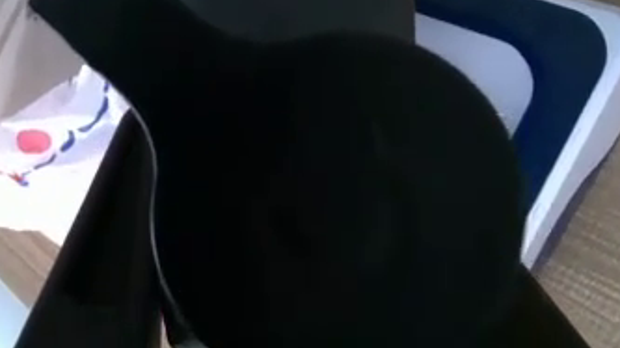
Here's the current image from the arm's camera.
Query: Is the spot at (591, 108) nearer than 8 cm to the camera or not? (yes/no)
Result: no
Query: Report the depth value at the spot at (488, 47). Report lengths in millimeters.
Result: 152 mm
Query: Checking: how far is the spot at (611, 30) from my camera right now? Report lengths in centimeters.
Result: 13.9 cm
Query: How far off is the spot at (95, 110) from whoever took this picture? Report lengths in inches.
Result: 8.9 in
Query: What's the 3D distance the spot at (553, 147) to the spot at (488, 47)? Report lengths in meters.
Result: 0.028 m
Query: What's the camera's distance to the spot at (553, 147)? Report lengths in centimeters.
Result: 14.5 cm
